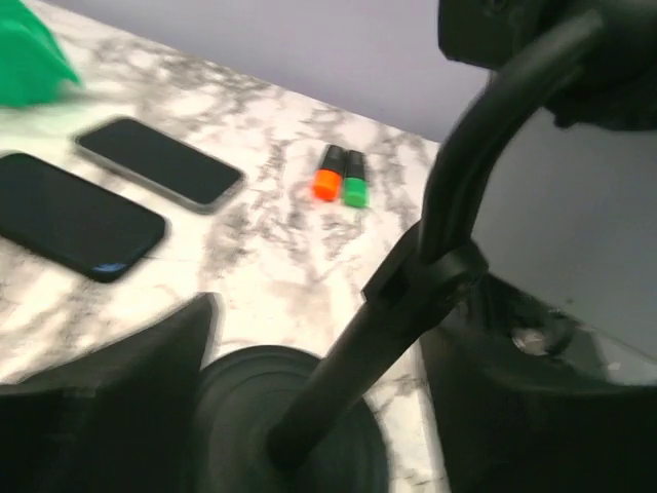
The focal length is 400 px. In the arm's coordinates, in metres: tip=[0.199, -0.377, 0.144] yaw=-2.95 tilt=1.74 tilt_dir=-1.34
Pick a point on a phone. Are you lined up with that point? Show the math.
Phone: at (72, 221)
Where the gripper would land if lowered vertically: (266, 433)
Offset right in the image ~ -0.162 m
Offset up in the image ~ 0.139 m
Image right, in the arm's axes = (cos(yaw), sin(yaw)) = (cos(-2.95), sin(-2.95)) = (-0.982, -0.190)
Image up, in the arm's axes = (-sin(yaw), cos(yaw)) = (0.190, -0.982)
Move = offset right * image right + offset up * image up = -0.162 * (-0.982, -0.190) + 0.139 * (0.190, -0.982) = (0.185, -0.106) m
Target = tip + move = (0.199, -0.377) + (0.185, -0.106) = (0.384, -0.483) m
Length of the move = sqrt(0.185**2 + (-0.106)**2) = 0.213 m
Lined up (within 0.02 m)? 0.213 >= 0.02, so no
